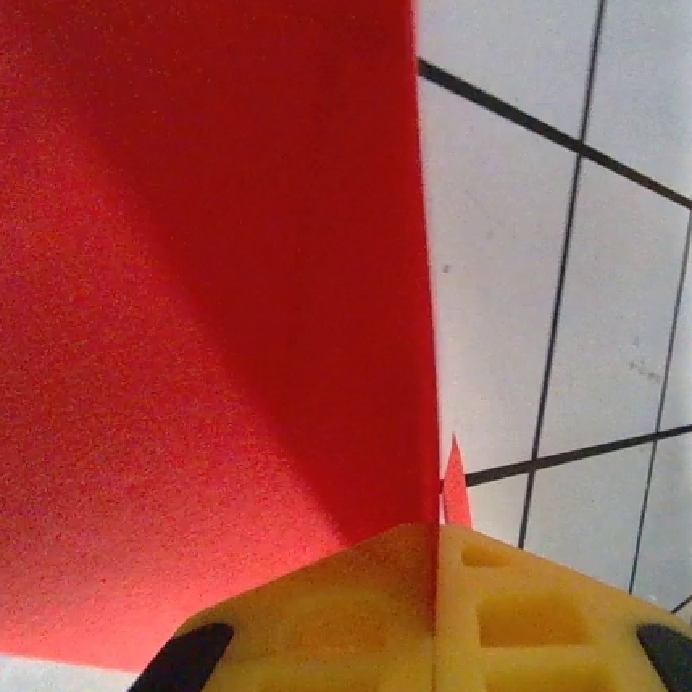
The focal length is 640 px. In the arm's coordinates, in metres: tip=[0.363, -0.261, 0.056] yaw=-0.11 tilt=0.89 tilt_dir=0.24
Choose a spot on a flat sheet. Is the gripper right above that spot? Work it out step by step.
Flat sheet: pixel (166, 289)
Where the gripper would land: (251, 470)
Gap right in the picture ≈ -0.013 m
Gap up in the picture ≈ 0.037 m
Picture right, in the arm's axes = (cos(yaw), sin(yaw)) = (cos(-0.11), sin(-0.11)) = (0.994, -0.110)
Picture up, in the arm's axes = (-sin(yaw), cos(yaw)) = (0.110, 0.994)
Move = gap right × picture right + gap up × picture up = -0.013 × (0.994, -0.110) + 0.037 × (0.110, 0.994) = (-0.009, 0.038) m
Goal = tip + move = (0.363, -0.261) + (-0.009, 0.038) = (0.354, -0.223) m
Distance to move = √((-0.009)² + 0.038²) = 0.039 m
Lined up (within 0.02 m)? 0.039 ≥ 0.02, so no
